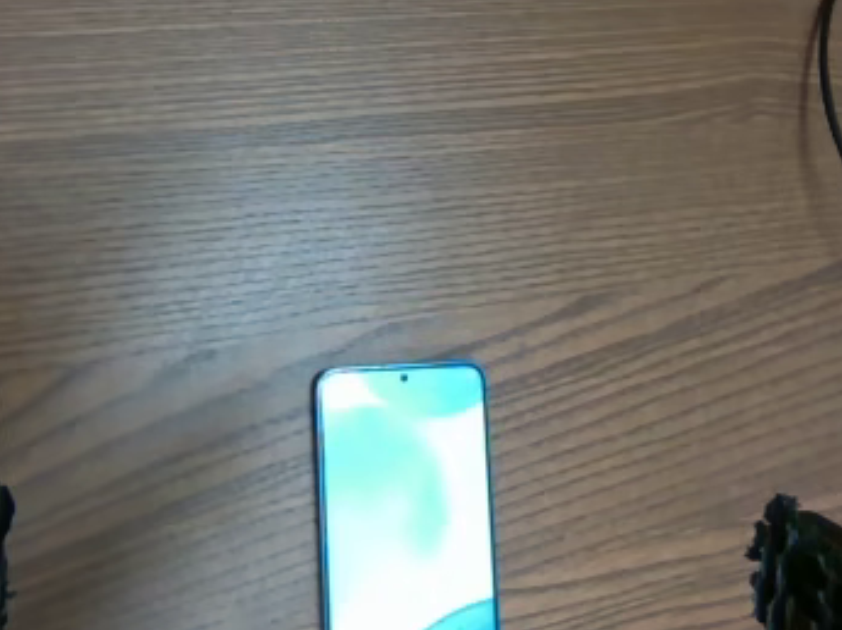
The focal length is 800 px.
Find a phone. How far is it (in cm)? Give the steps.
Position in the image: (406, 533)
Edges: (319, 538), (495, 530)
Apparent size = sqrt((495 - 319)^2 + (538 - 530)^2) = 176 px
Actual size ≈ 7.6 cm
Depth = focal length * actual size / apparent size = 800 * 7.6 / 176 = 34.5 cm
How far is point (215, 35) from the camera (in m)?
0.339
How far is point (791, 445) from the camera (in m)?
0.402
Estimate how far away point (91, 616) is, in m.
0.299
